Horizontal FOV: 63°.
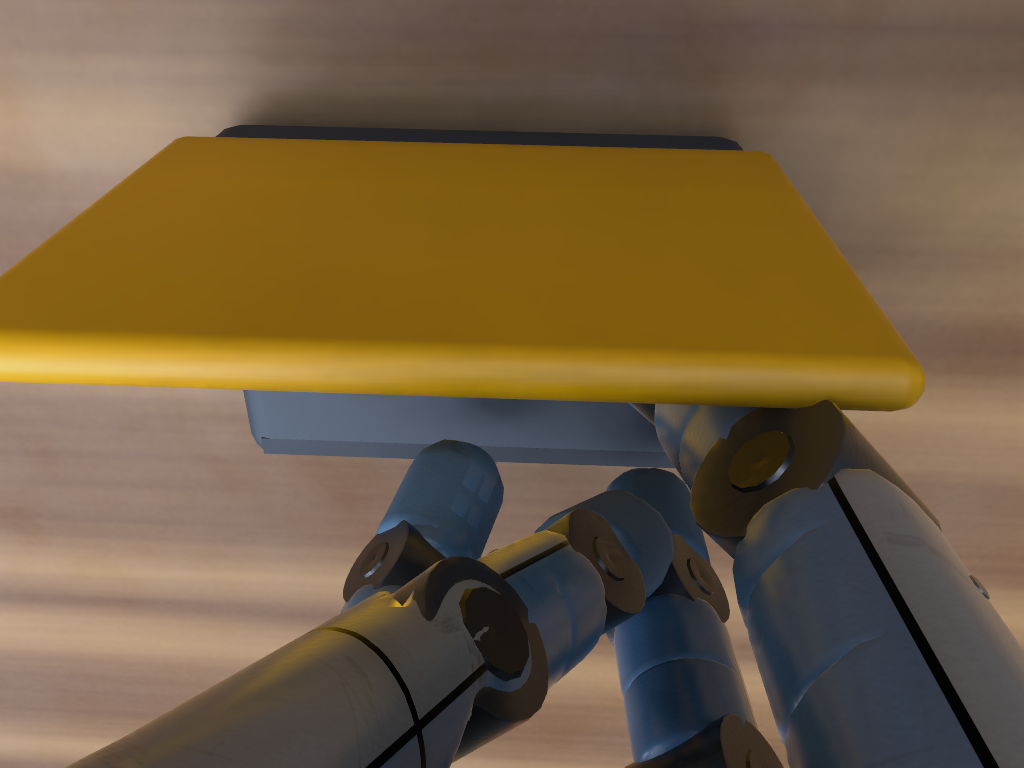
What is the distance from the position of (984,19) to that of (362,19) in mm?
109

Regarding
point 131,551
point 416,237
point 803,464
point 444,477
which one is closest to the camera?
point 803,464

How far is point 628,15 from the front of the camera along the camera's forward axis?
0.481 ft

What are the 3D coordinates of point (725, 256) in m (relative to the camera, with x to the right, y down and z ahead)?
(0.026, -0.015, 0.100)

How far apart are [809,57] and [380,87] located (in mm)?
78

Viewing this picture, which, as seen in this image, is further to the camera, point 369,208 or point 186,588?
point 186,588

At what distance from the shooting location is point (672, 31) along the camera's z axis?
0.484ft

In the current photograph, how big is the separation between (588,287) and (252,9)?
96 mm

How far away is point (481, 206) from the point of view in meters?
0.112

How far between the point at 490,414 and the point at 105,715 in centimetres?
18.2

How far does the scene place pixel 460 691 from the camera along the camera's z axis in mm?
74

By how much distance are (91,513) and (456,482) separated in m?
0.124

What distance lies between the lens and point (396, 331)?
0.083 metres

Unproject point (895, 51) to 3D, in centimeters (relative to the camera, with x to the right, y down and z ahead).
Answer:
(6.8, -5.9, 14.8)

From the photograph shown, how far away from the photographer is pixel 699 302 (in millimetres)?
90

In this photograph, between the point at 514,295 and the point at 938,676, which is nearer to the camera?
the point at 938,676

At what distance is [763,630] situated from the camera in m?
0.068

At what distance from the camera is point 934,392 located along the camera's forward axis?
0.610ft

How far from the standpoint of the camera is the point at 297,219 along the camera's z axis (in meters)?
0.108

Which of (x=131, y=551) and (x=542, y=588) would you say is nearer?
(x=542, y=588)

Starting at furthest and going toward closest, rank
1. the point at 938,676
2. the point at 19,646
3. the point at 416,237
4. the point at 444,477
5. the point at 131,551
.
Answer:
the point at 19,646 → the point at 131,551 → the point at 444,477 → the point at 416,237 → the point at 938,676

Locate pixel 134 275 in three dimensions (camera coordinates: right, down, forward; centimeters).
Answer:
(-4.2, -1.2, 9.3)

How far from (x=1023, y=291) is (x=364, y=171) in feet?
0.449
